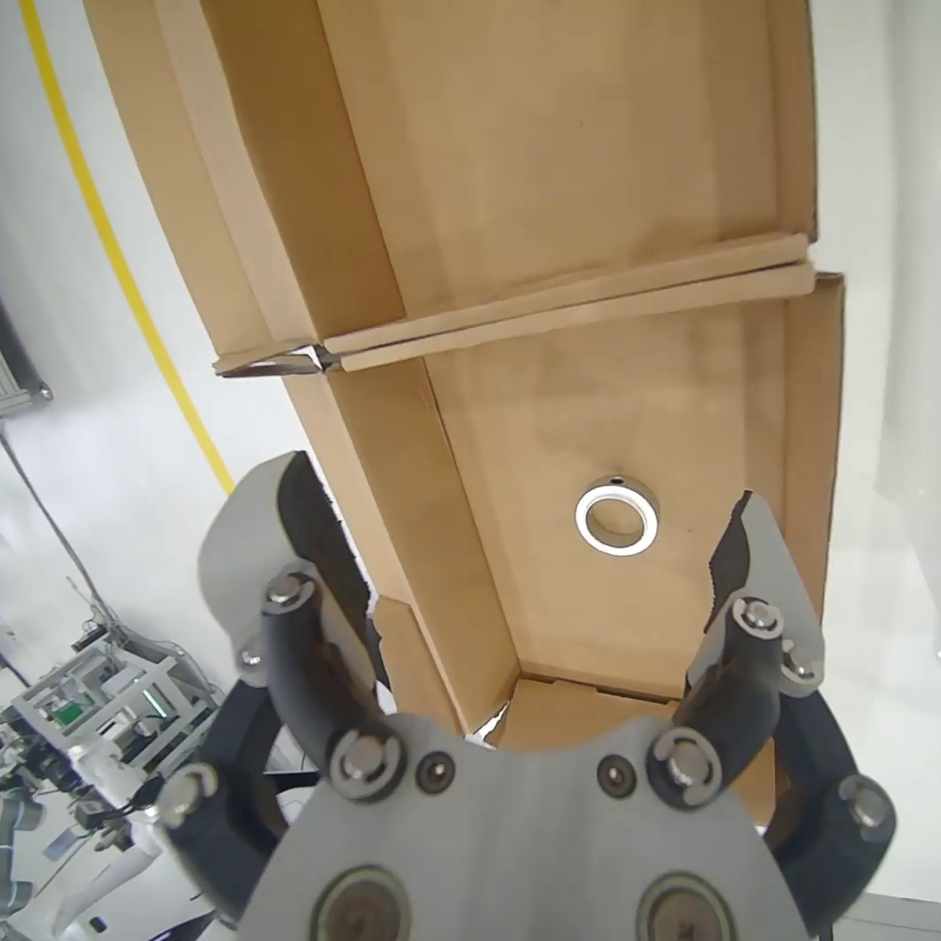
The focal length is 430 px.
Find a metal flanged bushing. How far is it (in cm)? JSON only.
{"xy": [628, 491], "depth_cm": 24.5}
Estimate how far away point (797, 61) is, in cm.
11.4
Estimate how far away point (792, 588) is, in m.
0.089
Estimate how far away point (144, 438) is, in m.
1.773
